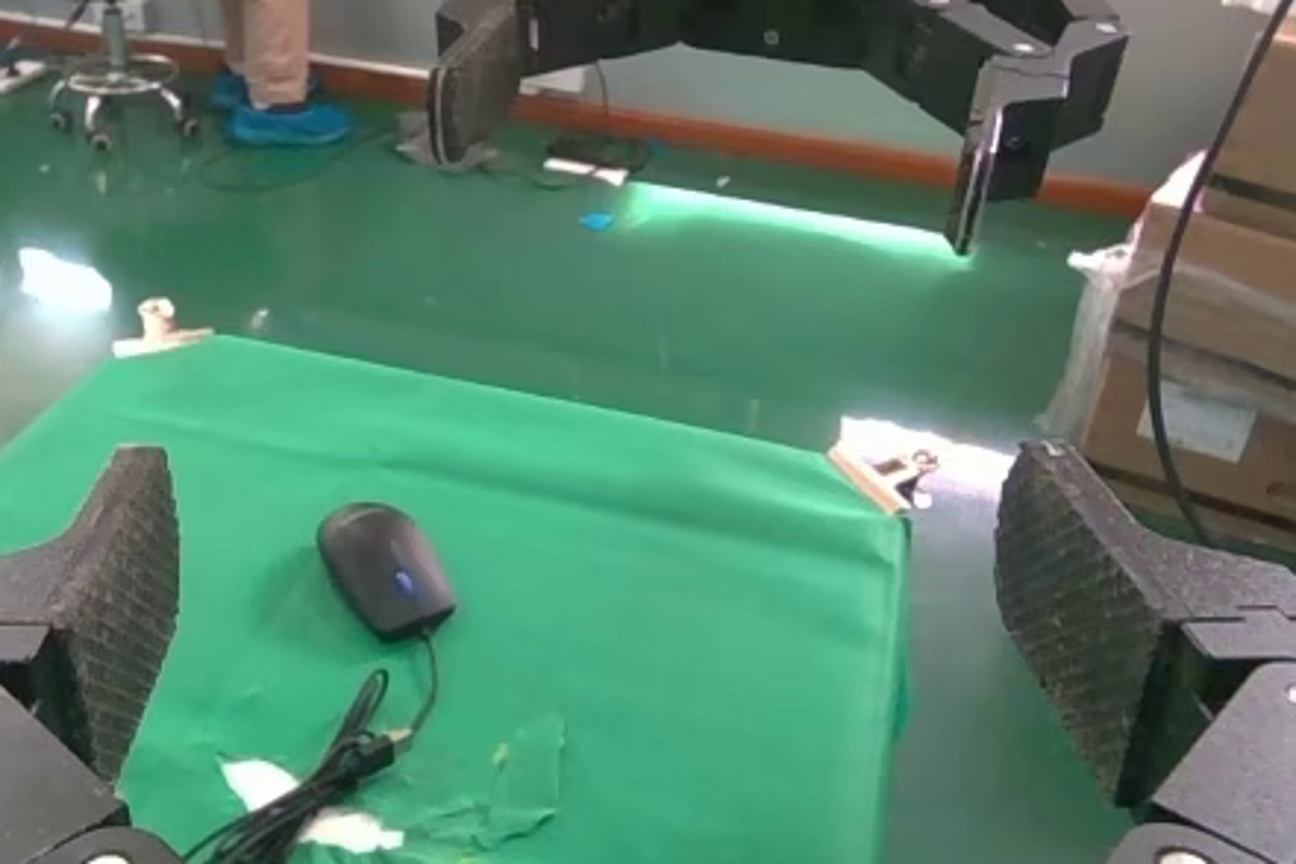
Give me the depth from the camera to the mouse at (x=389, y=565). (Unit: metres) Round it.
0.71
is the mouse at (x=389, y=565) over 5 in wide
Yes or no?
no
